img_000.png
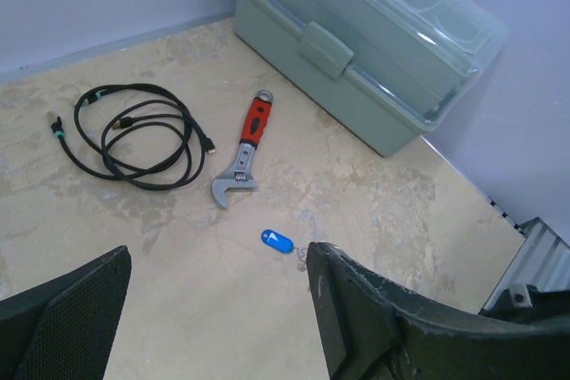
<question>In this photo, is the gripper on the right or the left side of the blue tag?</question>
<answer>left</answer>
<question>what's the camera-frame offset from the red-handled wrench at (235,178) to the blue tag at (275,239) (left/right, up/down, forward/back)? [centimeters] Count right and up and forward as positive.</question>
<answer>5.7, -8.8, -2.2</answer>
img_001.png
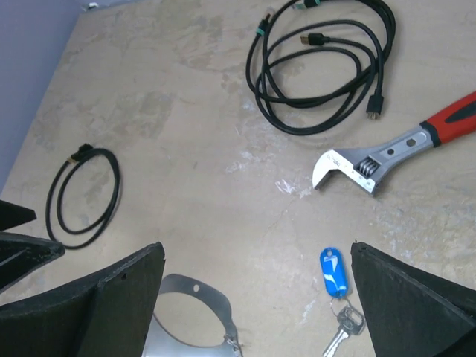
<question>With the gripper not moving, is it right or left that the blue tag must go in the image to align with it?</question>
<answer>left</answer>
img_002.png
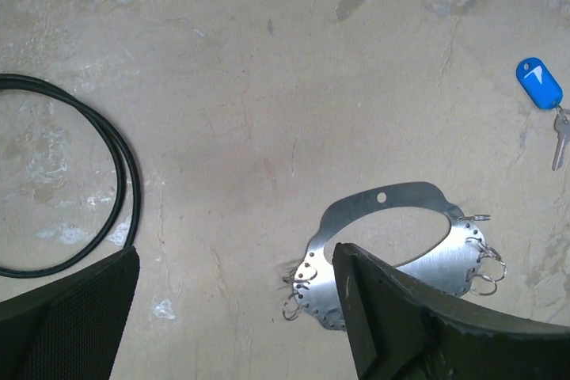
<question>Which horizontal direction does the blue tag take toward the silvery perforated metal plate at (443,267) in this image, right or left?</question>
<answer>left</answer>
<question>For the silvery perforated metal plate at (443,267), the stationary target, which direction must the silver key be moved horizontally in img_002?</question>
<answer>left</answer>
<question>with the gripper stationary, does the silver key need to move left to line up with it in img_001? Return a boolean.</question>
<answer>True</answer>
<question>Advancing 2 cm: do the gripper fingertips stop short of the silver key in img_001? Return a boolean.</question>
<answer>True</answer>
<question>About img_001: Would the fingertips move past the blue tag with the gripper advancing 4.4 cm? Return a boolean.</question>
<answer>False</answer>
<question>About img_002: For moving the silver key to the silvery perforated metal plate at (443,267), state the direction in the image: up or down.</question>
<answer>down</answer>
